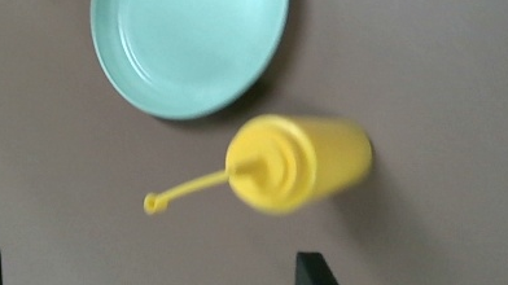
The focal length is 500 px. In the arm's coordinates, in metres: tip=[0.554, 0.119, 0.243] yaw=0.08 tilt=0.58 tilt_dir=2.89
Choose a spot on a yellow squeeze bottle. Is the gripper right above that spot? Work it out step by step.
Yellow squeeze bottle: pixel (288, 162)
Where the gripper would land: (267, 209)
Gap right in the picture ≈ 0.011 m
Gap up in the picture ≈ 0.023 m
Picture right, in the arm's axes = (cos(yaw), sin(yaw)) = (cos(0.08), sin(0.08)) = (0.997, 0.080)
Picture up, in the arm's axes = (-sin(yaw), cos(yaw)) = (-0.080, 0.997)
Move = gap right · picture right + gap up · picture up = 0.011 · (0.997, 0.080) + 0.023 · (-0.080, 0.997) = (0.009, 0.024) m
Goal = tip + move = (0.554, 0.119) + (0.009, 0.024) = (0.563, 0.143) m
Length of the move = √(0.009² + 0.024²) = 0.026 m
Lined up (within 0.02 m)? 0.026 ≥ 0.02, so no
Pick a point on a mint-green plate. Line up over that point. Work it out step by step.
Mint-green plate: pixel (189, 0)
Where the gripper would land: (267, 209)
Gap right in the picture ≈ -0.129 m
Gap up in the picture ≈ 0.148 m
Picture right, in the arm's axes = (cos(yaw), sin(yaw)) = (cos(0.08), sin(0.08)) = (0.997, 0.080)
Picture up, in the arm's axes = (-sin(yaw), cos(yaw)) = (-0.080, 0.997)
Move = gap right · picture right + gap up · picture up = -0.129 · (0.997, 0.080) + 0.148 · (-0.080, 0.997) = (-0.140, 0.137) m
Goal = tip + move = (0.554, 0.119) + (-0.140, 0.137) = (0.414, 0.256) m
Length of the move = √((-0.140)² + 0.137²) = 0.196 m
Already lined up (within 0.02 m)? 0.196 ≥ 0.02, so no
